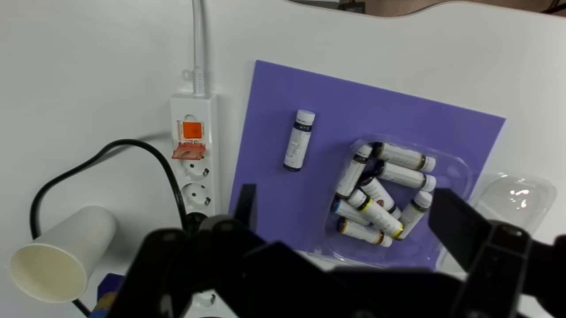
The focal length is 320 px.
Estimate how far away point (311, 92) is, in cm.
40.5
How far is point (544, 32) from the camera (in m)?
0.38
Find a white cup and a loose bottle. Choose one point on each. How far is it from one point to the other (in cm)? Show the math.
White cup: pixel (95, 234), depth ≈ 42.8 cm
Loose bottle: pixel (298, 143), depth ≈ 40.6 cm
Gap in the image plane ≈ 29.2 cm
Depth gap = 42.8 - 40.6 = 2.2 cm
Distance = √(gap in the image plane² + depth gap²) = √(29.2² + 2.2²) = 29.3 cm
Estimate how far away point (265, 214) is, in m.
0.48
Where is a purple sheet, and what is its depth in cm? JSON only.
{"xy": [274, 212], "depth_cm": 47.4}
